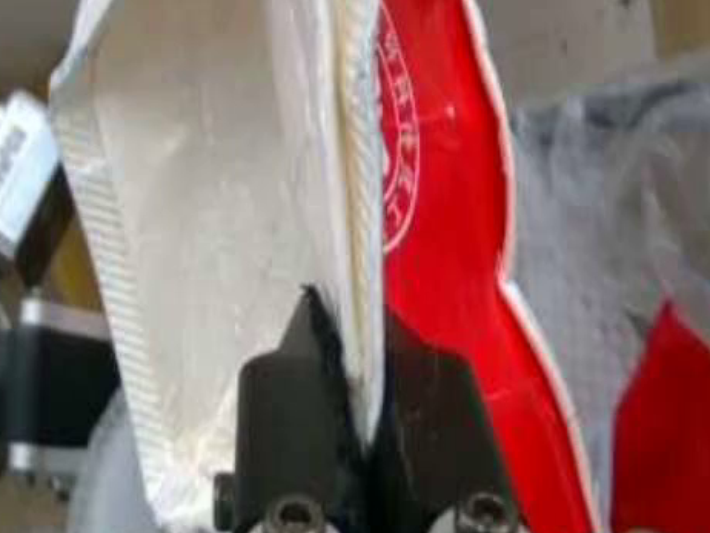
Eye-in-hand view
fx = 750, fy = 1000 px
Q: How far does the camera sit from the wrapper at 258,158?
A) 7.7 centimetres
B) 14.5 centimetres
C) 4.1 centimetres
A: B)
Q: How far does the camera sit from the point at 151,201?
A) 14.9 centimetres
B) 23.4 centimetres
C) 57.4 centimetres
D) 36.6 centimetres
A: A)
Q: How far does the camera sit from the point at 54,33?
A) 72.2 centimetres
B) 110.4 centimetres
A: B)
